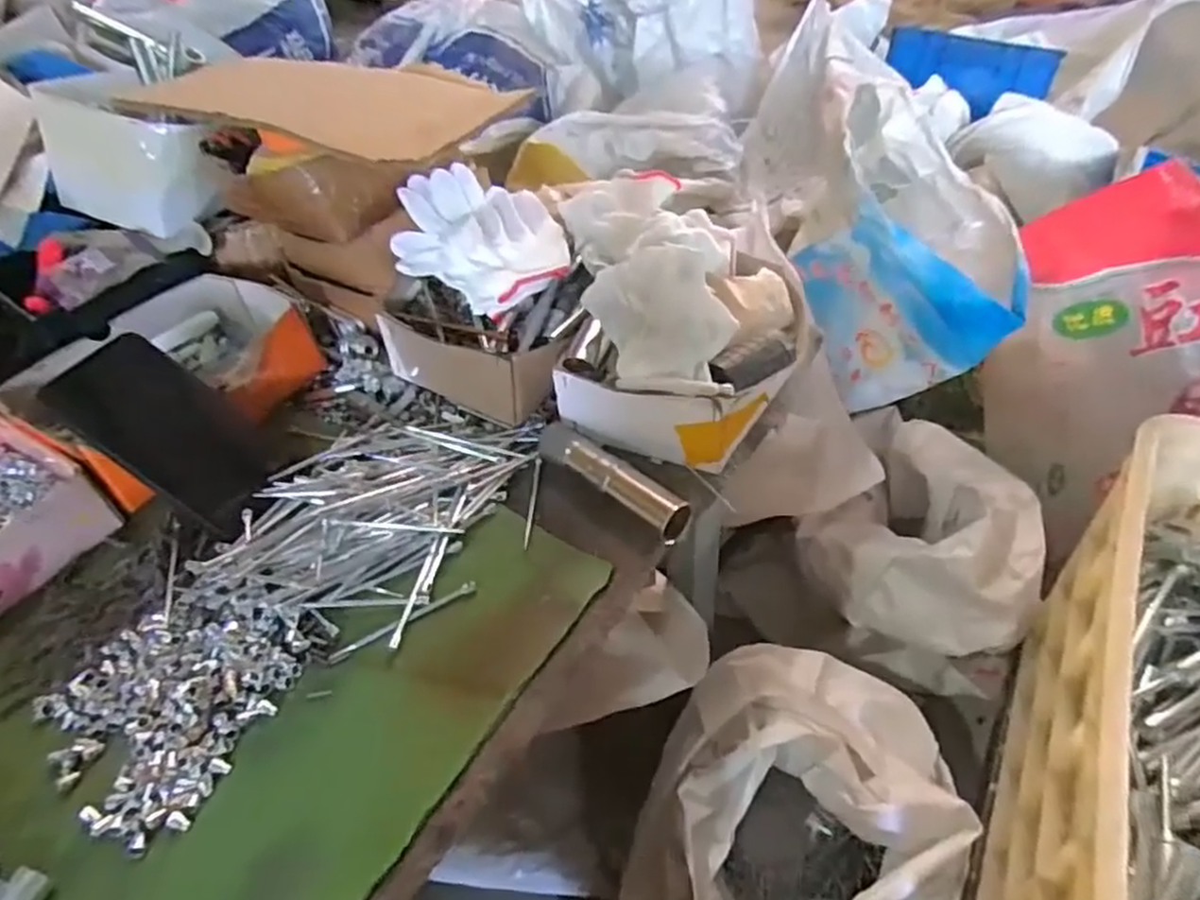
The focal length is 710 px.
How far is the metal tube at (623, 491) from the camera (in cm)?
46.8
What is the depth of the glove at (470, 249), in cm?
55.2
